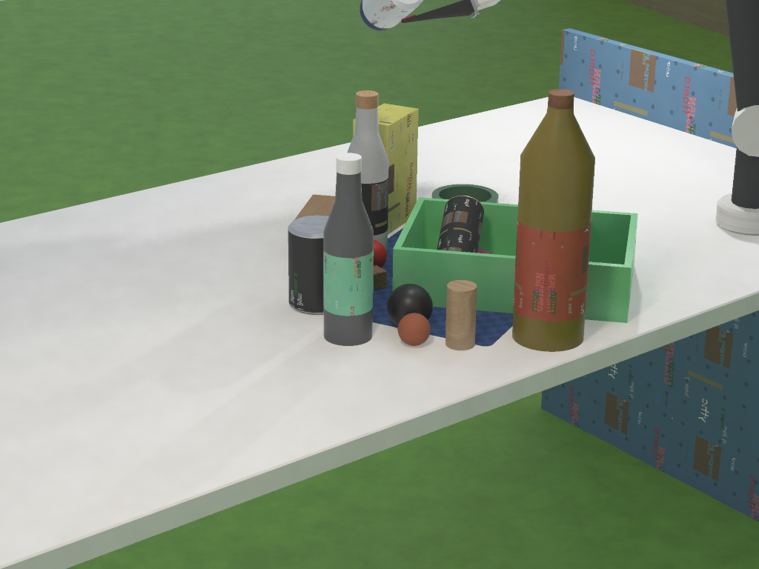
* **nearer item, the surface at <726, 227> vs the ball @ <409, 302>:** ball @ <409, 302>
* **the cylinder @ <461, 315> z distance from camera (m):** 1.9
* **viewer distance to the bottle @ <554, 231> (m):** 1.9
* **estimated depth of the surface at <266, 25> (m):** 6.2
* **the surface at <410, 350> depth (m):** 2.0
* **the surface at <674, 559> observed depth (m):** 2.8
